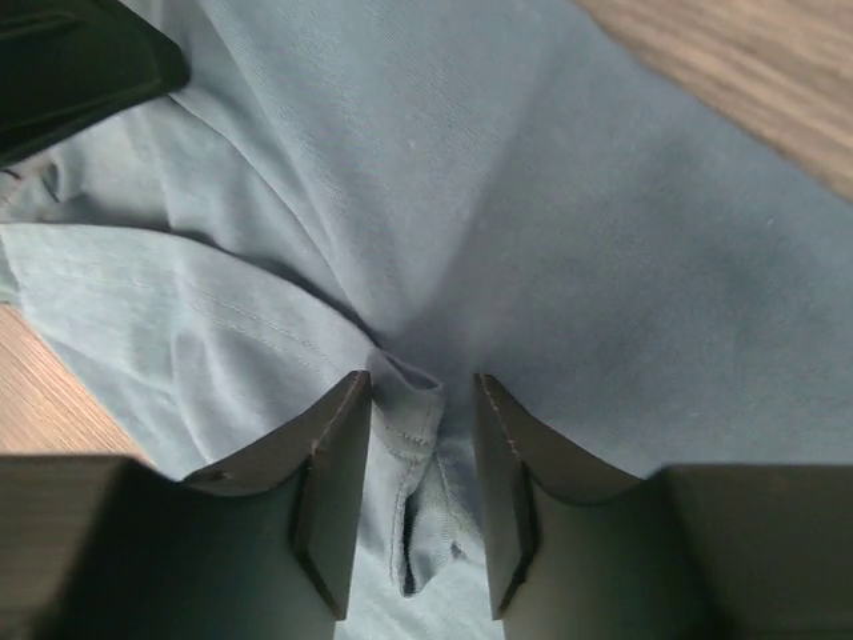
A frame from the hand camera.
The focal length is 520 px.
What is the separation between the fingertips and the blue-grey cloth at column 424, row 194? Tell me briefly.
5.3 cm, roughly.
